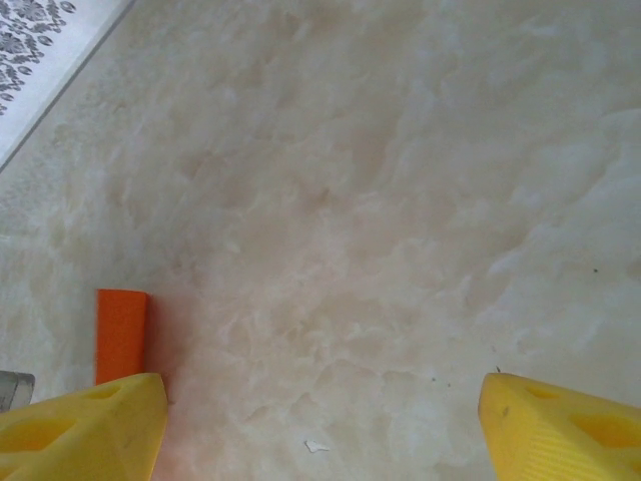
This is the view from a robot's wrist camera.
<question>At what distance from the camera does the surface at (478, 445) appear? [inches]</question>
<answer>7.3 inches.</answer>
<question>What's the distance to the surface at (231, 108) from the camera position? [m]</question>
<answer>0.324 metres.</answer>
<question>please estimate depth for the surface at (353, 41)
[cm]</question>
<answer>26.1 centimetres.</answer>
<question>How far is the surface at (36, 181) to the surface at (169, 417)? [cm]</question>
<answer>43.1 centimetres.</answer>
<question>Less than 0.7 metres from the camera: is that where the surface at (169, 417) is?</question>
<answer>Yes.</answer>
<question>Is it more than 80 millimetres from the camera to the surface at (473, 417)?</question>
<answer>Yes.</answer>
